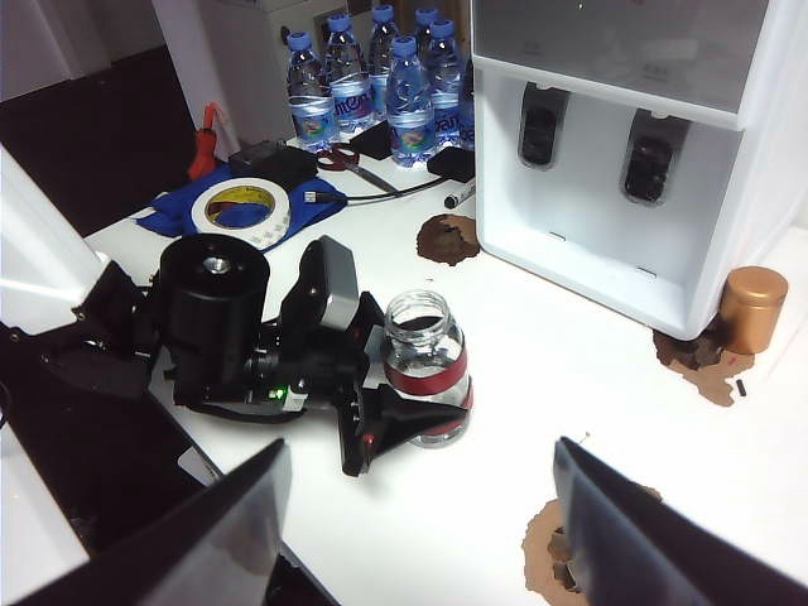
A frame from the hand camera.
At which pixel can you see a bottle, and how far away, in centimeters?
(427, 370), 40.7 cm
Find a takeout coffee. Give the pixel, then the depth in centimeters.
This photo doesn't show any takeout coffee.
